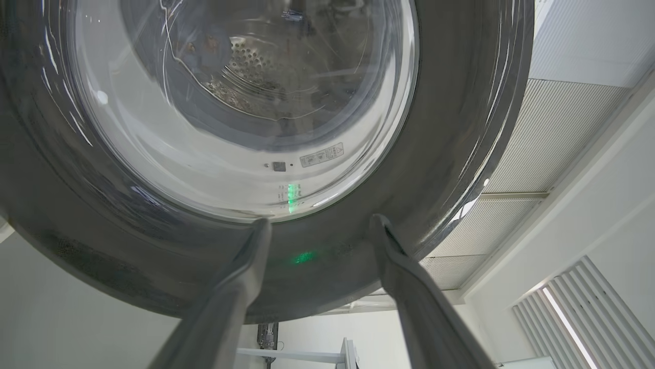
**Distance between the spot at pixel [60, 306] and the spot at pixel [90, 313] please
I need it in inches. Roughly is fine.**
about 4 in

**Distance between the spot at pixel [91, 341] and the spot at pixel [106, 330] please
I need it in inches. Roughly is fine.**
about 2 in

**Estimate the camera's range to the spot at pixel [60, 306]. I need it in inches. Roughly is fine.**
about 18 in

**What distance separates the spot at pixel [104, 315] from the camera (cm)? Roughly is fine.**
about 58 cm

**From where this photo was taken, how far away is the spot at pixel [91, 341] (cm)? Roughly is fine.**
about 54 cm

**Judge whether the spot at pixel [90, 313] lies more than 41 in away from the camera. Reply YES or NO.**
NO

